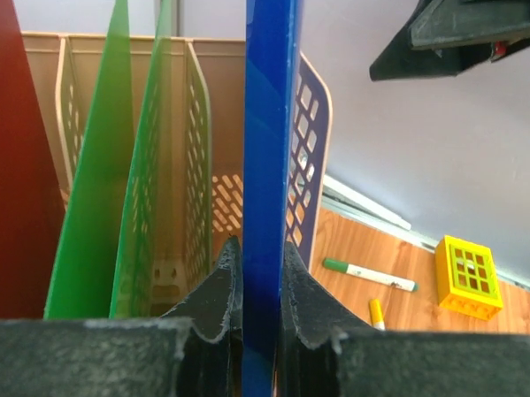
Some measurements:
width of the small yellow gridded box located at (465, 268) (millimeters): 75
